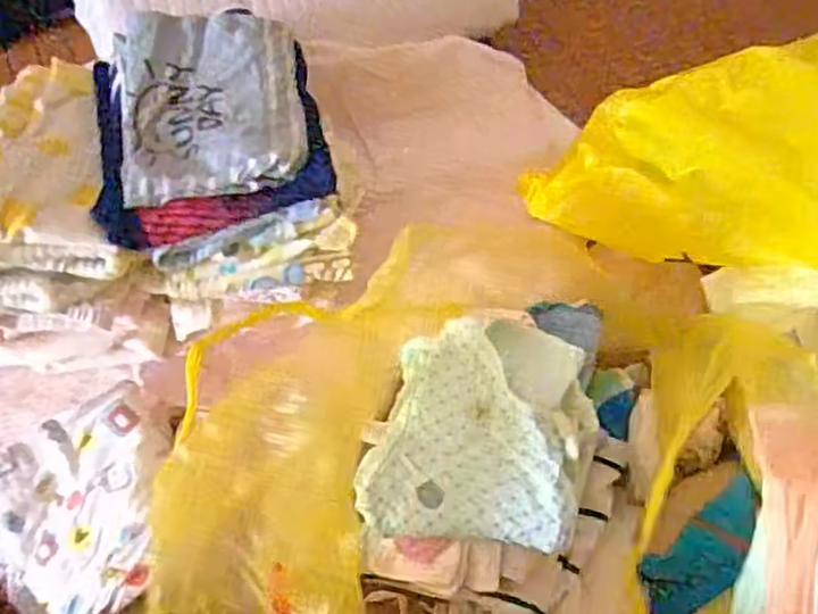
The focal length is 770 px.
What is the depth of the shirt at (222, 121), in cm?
55.0
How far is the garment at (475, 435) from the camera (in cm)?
47.7
